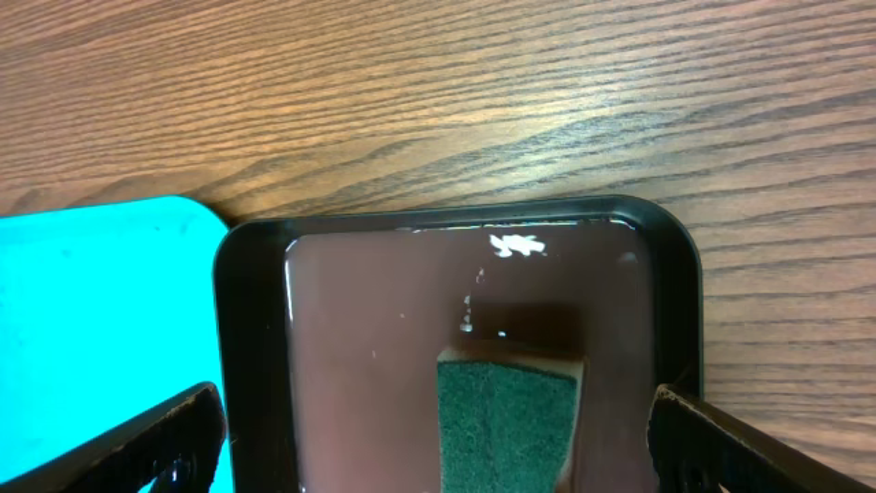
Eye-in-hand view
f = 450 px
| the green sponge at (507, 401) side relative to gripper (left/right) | right |
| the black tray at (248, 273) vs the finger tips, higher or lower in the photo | higher |
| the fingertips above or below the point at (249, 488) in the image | above |
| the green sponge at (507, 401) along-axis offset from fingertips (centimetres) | 6 |
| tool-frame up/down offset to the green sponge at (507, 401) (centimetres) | down by 5 |
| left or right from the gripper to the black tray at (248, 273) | left |
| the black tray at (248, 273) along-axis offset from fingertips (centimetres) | 11 |
